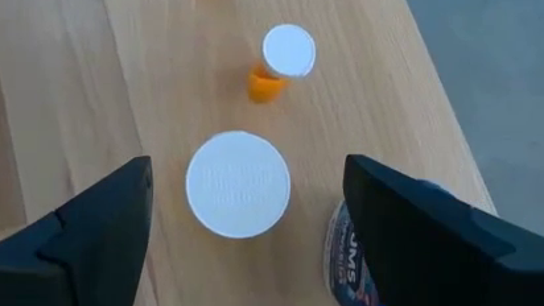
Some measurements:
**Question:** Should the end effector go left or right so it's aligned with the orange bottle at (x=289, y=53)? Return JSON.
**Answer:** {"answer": "right"}

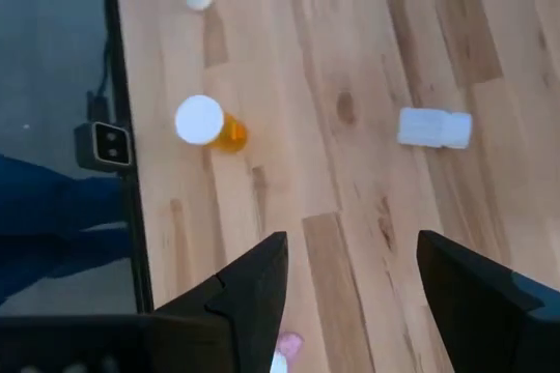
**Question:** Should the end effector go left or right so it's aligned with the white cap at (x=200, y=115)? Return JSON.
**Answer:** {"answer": "left"}

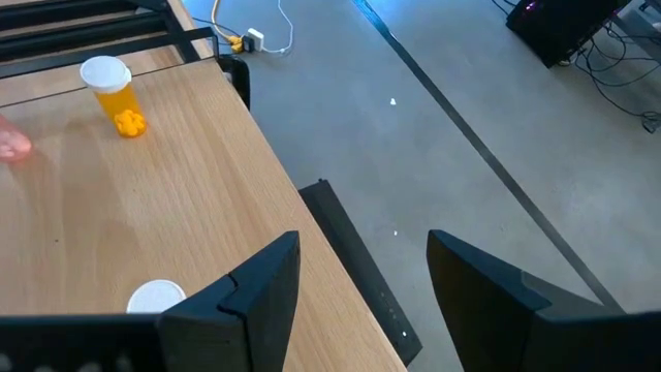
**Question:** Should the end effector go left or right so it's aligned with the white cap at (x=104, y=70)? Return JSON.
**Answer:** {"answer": "left"}

